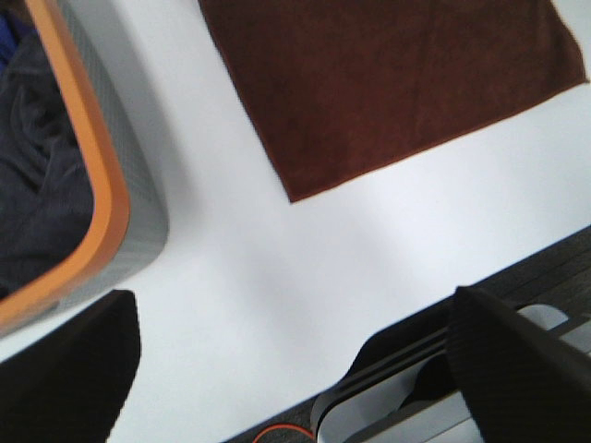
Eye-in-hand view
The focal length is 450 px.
**Question:** Robot, is the towel at x=388, y=83 under 87 cm from your finger tips? Answer yes or no.
**Answer:** yes

